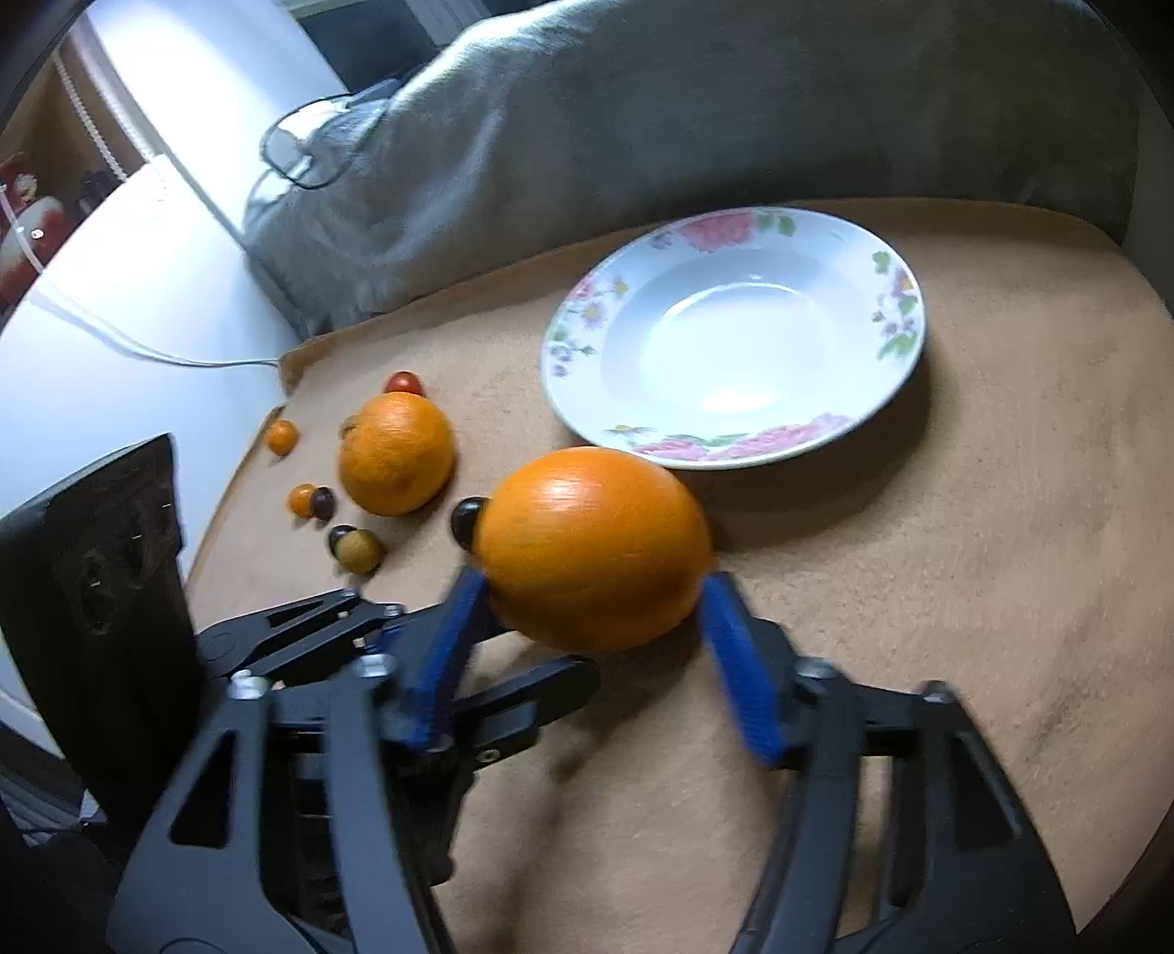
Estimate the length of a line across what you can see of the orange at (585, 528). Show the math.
True span ≈ 5.9 cm
Edge pixels: (555, 452), (633, 646)
Span in pixels = √((633 - 555)² + (646 - 452)²) = 209 px
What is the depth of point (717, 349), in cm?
20.8
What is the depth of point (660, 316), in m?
0.23
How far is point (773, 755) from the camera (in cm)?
6.0
